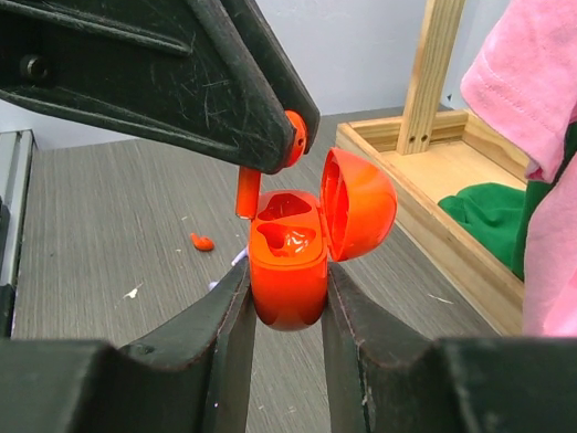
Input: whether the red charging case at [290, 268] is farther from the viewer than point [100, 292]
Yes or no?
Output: no
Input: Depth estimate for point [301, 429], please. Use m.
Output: about 0.307 m
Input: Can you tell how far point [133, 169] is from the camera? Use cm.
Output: about 58.0 cm
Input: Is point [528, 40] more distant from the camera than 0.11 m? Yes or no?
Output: yes
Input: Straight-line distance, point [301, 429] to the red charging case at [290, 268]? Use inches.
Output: about 9.7 in
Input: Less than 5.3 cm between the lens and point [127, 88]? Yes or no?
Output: no
